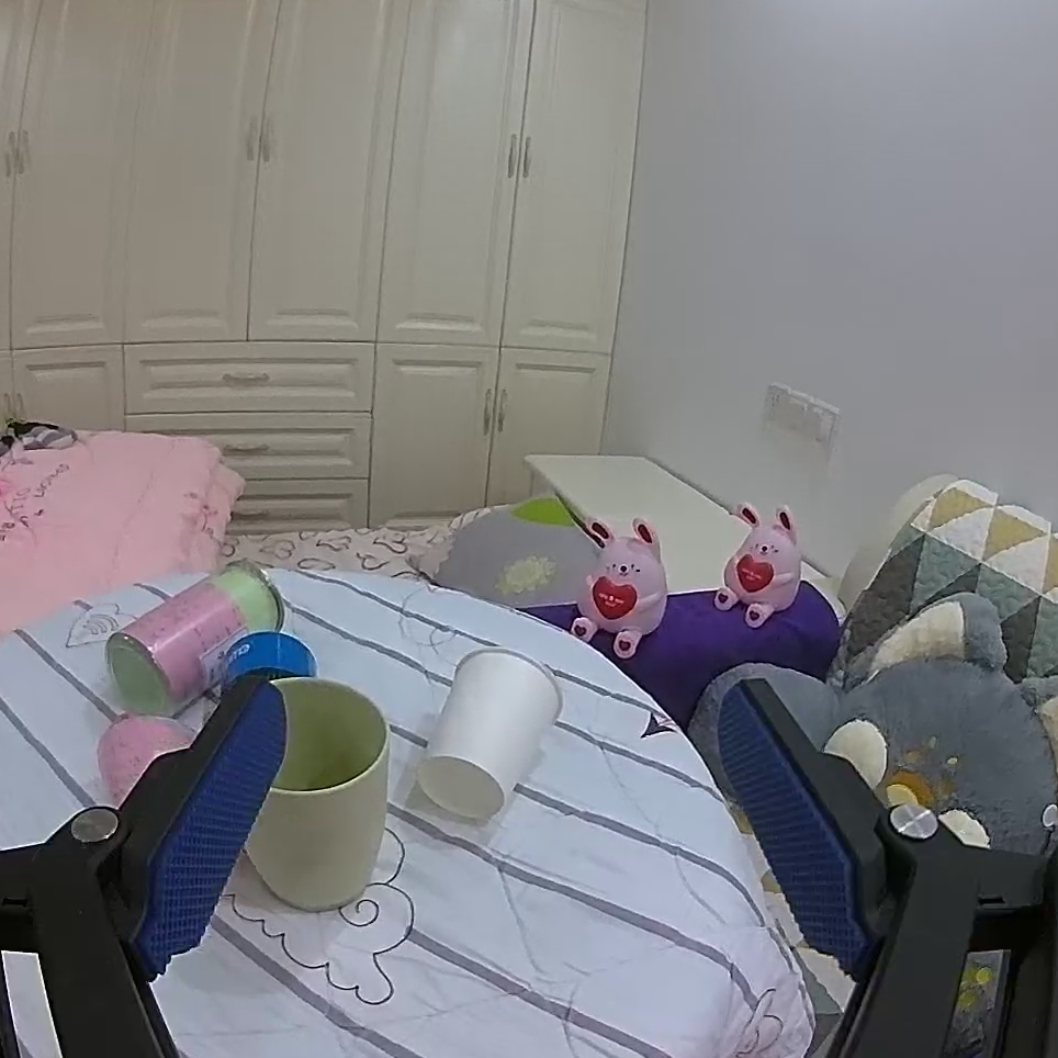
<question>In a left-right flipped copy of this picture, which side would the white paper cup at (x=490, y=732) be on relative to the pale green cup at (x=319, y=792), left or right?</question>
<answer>left</answer>
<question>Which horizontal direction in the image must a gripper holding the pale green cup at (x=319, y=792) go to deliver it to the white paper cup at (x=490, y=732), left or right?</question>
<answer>right</answer>
